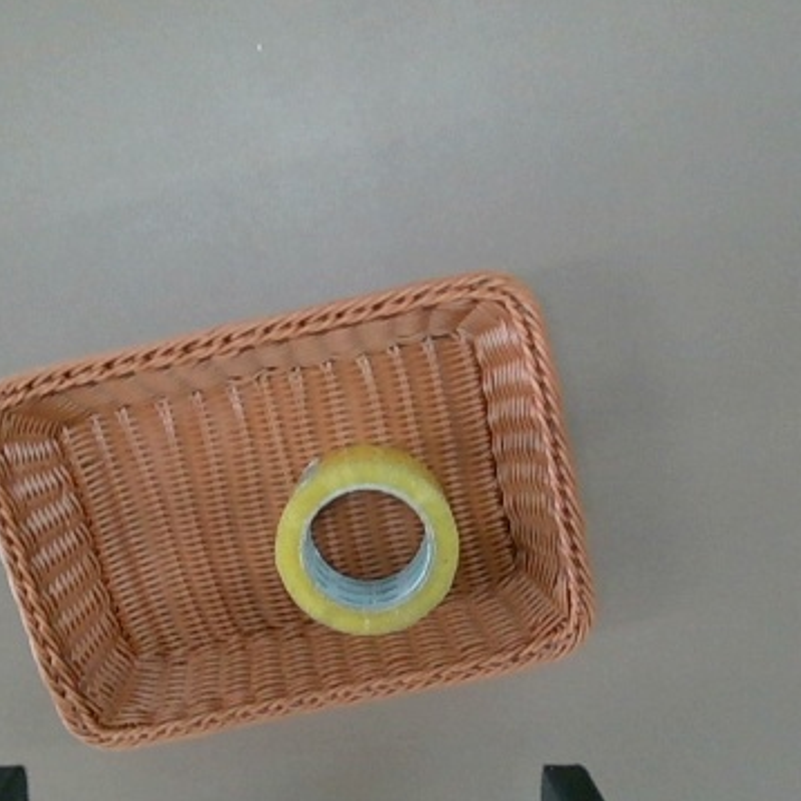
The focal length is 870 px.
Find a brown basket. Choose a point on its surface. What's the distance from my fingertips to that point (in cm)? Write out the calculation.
Where the fingertips would meet: pixel (288, 785), depth ≈ 16.4 cm
Brown basket: pixel (139, 470), depth ≈ 56.5 cm
Forward = object depth - fingertip depth = 56.5 - 16.4 = 40.1 cm
Right of the fingertips ≈ -12.2 cm
Down from the fingertips ≈ -5.3 cm
Straight-line distance = √(forward² + right² + down²) = √(40.1² + (-12.2)² + (-5.3)²) = 42.2 cm
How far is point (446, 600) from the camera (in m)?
0.578
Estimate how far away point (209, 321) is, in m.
0.547
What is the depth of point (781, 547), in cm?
57.4
